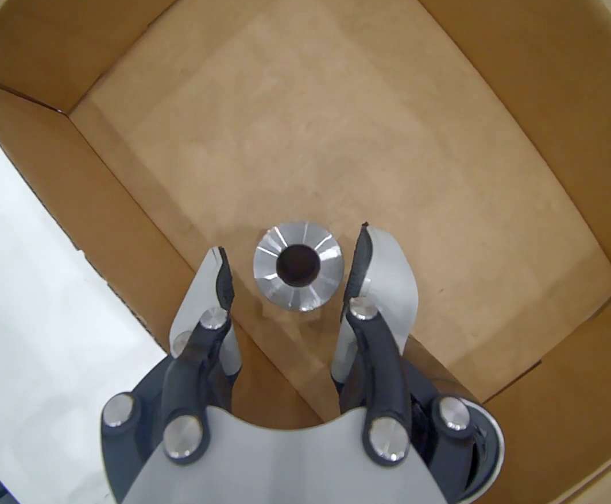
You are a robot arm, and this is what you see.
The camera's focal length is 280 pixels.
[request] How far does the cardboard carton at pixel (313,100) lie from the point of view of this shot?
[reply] 15.2 centimeters
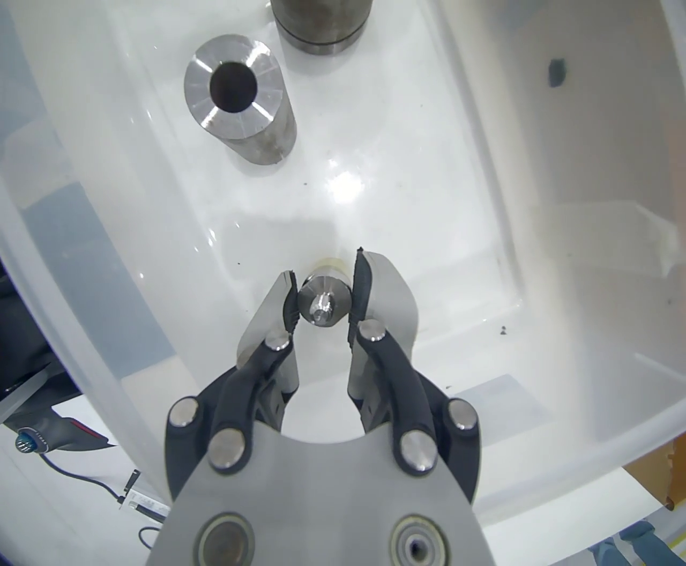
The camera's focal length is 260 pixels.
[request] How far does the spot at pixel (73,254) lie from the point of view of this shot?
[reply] 15.7 centimeters
